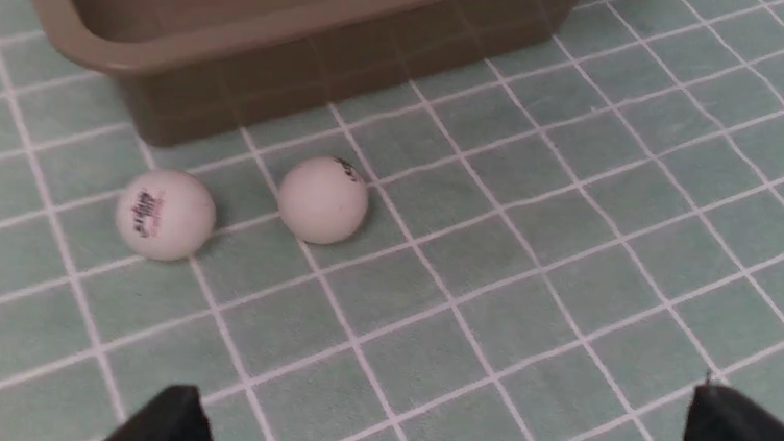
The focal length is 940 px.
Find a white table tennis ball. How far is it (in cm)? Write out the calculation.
Position in the image: (166, 205)
Edges: (132, 248), (199, 181)
Size in pixels = √((199 − 132)² + (248 − 181)²) = 95 px
True size ≈ 3.9 cm
Distance from the camera = focal length × true size ÷ size in pixels = 940 × 3.9 ÷ 95 = 38.6 cm
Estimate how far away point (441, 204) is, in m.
0.454
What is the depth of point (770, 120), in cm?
53.1
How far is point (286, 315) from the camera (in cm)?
40.3
